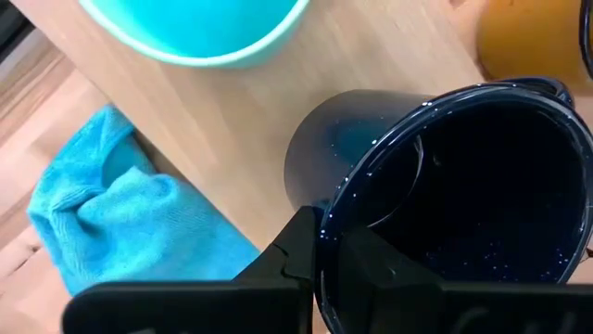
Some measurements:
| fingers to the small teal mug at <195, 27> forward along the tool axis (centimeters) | 10 |
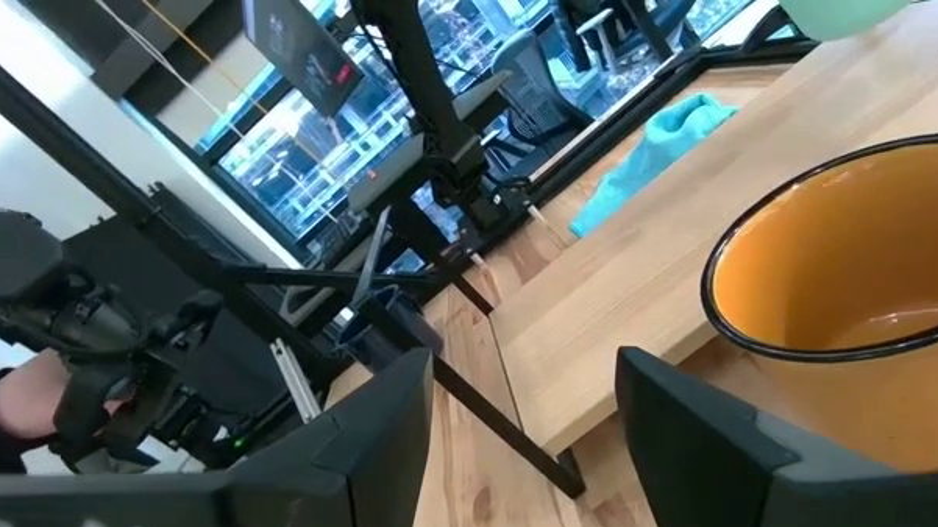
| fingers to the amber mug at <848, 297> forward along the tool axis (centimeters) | 12 |
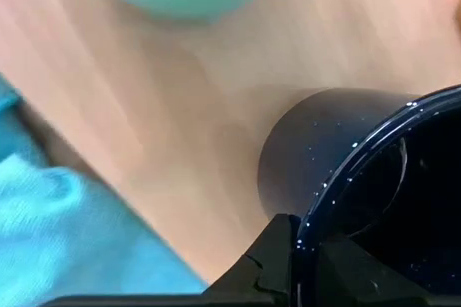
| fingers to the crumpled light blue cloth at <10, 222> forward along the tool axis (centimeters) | 4 |
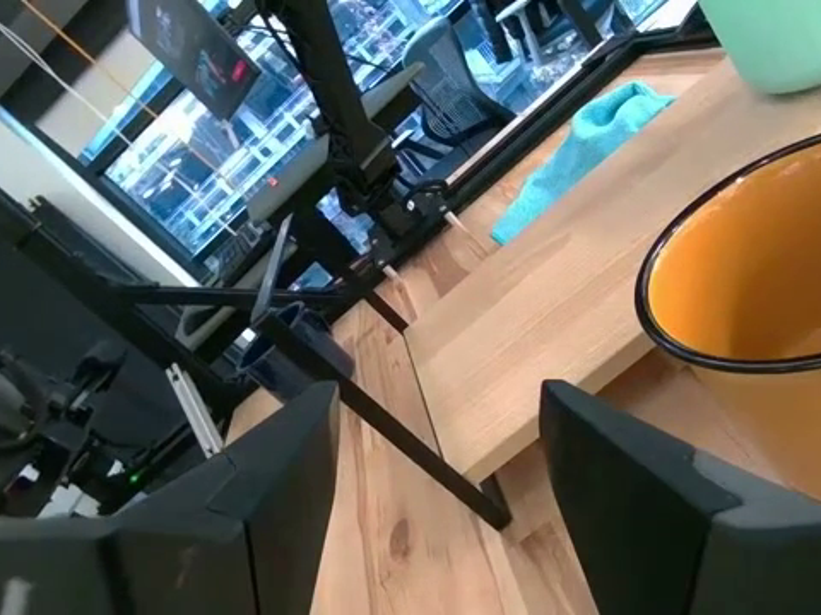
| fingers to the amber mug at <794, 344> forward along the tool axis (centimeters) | 12 |
